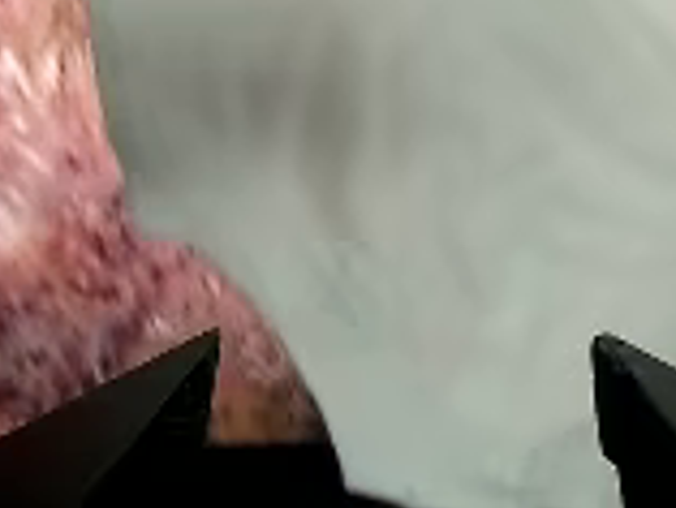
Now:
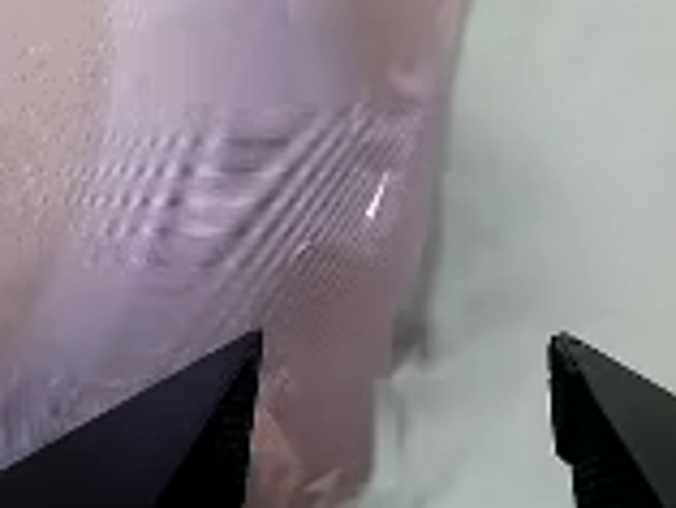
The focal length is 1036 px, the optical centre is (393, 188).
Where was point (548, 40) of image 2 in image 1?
out of view
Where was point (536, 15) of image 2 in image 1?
out of view
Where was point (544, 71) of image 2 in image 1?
out of view
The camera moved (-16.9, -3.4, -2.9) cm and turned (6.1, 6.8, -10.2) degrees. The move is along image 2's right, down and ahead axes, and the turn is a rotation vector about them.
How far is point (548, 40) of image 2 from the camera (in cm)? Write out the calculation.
Match in image 1: out of view, so can't triangulate
Estimated depth ≈ 23.2 cm
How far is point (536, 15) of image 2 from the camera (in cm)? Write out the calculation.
Match in image 1: out of view, so can't triangulate
Estimated depth ≈ 22.7 cm
